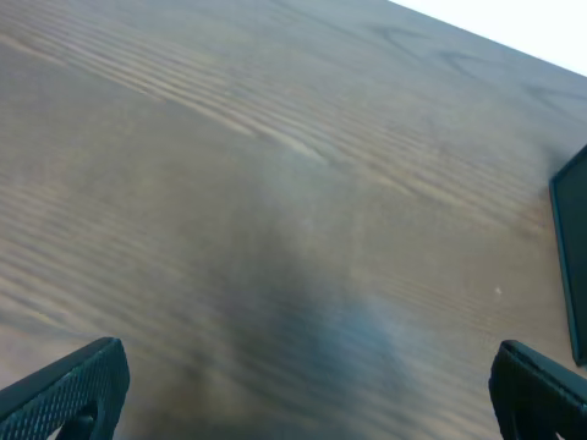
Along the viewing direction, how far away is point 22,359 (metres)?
about 0.191 metres
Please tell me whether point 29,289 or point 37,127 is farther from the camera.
point 37,127
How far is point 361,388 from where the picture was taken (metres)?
about 0.215 metres
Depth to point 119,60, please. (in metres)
about 0.335 metres
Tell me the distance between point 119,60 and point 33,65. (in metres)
about 0.062 metres
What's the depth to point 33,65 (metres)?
about 0.310 metres
